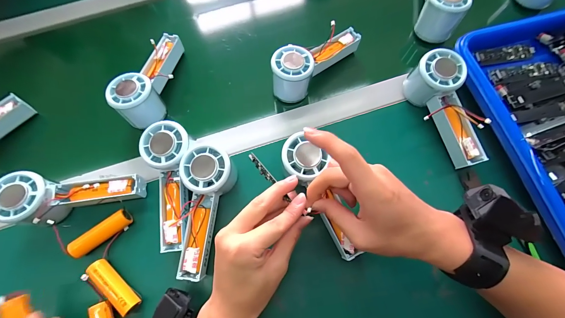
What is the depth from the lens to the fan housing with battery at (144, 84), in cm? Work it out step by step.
Opposite edges: (108, 105), (180, 40)
Physical size across the line of sight: about 14.1 cm
Size in the image = sqrt((180 - 108)^2 + (105 - 40)^2) = 97 px
Focal length: about 260 px
Depth = focal length * physical size / size in the image = 260 * 14.1 / 97 = 37.8 cm
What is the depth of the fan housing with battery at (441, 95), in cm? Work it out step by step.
Opposite edges: (430, 50), (458, 169)
Physical size across the line of sight: about 15.7 cm
Size in the image = sqrt((458 - 430)^2 + (169 - 50)^2) = 122 px
Depth = focal length * physical size / size in the image = 260 * 15.7 / 122 = 33.5 cm
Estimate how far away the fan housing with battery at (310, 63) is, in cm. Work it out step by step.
Opposite edges: (276, 97), (352, 27)
Physical size across the line of sight: about 15.2 cm
Size in the image = sqrt((352 - 276)^2 + (97 - 27)^2) = 103 px
Depth = focal length * physical size / size in the image = 260 * 15.2 / 103 = 38.4 cm
